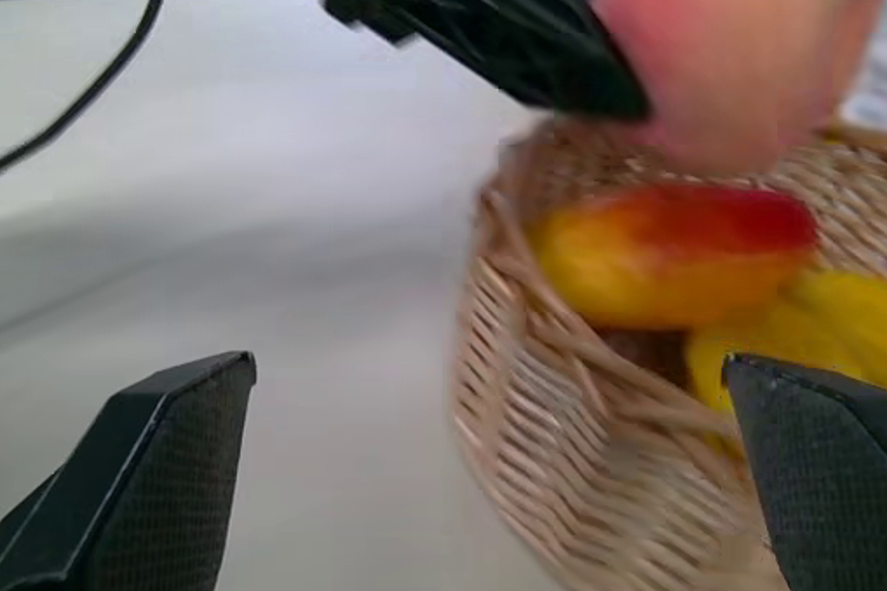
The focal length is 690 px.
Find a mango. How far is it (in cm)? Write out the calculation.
Position in the image: (670, 255)
Edge pixels: (672, 183), (672, 328)
Span in pixels = 328 - 183 = 145 px
True span: about 4.9 cm
Depth = focal length * true span / span in pixels = 690 * 4.9 / 145 = 23.3 cm
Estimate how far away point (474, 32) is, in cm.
15.3
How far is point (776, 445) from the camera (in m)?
0.089
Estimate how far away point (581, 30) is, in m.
0.150
